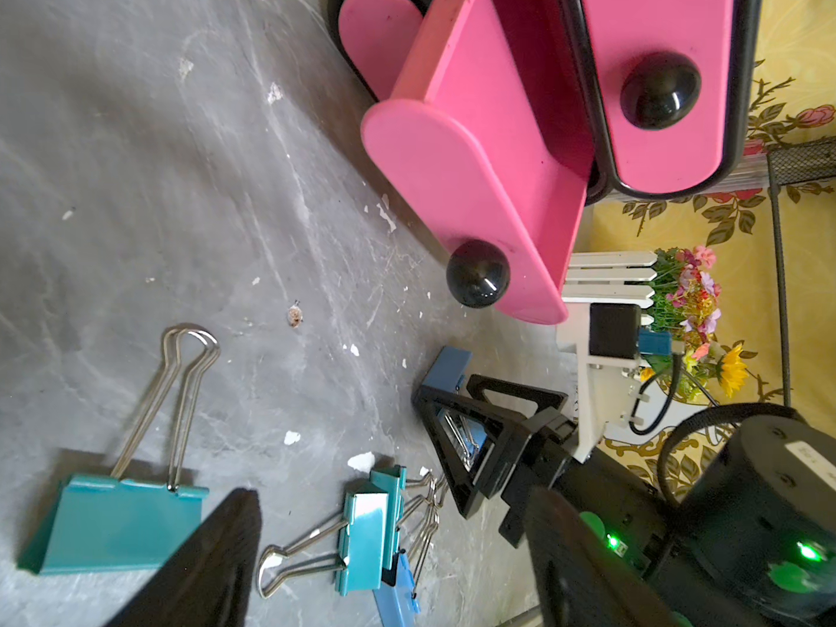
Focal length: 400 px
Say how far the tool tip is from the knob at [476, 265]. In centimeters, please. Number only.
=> 11.2
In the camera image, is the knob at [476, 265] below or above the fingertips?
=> above
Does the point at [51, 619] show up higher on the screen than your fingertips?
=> no
